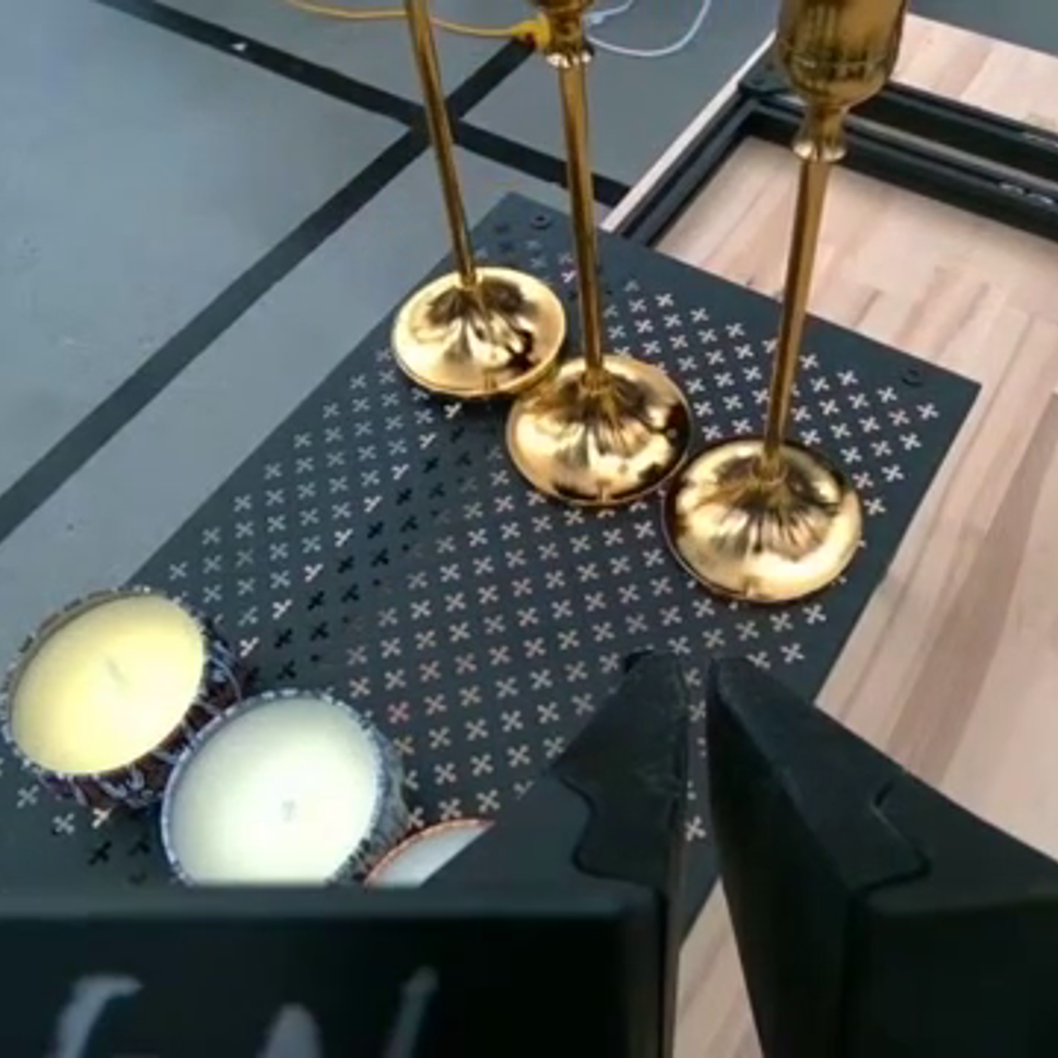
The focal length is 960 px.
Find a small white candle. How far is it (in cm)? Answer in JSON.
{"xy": [283, 809], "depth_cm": 24.8}
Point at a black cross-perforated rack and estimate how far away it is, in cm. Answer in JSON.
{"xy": [418, 592], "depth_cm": 32.0}
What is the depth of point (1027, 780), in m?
0.418
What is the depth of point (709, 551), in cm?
31.6
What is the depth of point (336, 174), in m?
1.899
